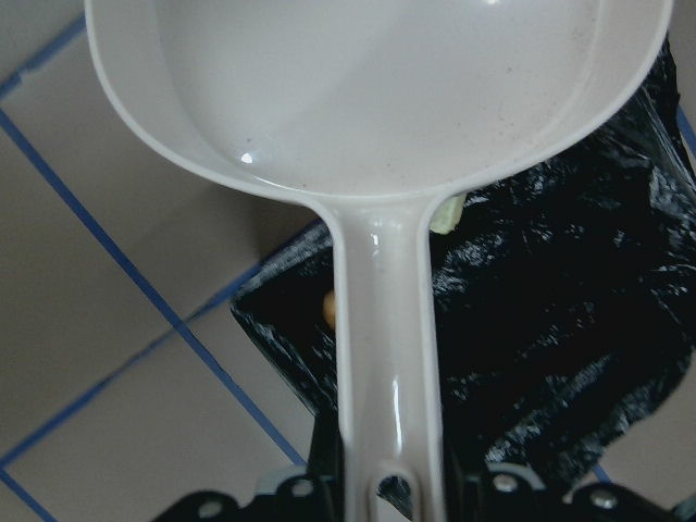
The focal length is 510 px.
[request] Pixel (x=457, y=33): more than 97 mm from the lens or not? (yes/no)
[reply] yes
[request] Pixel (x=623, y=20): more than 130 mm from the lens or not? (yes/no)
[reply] yes
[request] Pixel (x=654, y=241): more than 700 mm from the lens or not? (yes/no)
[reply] no
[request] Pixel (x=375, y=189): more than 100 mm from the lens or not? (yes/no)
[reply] yes
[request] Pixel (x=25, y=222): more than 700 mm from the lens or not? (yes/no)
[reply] no
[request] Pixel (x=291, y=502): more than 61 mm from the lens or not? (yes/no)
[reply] yes
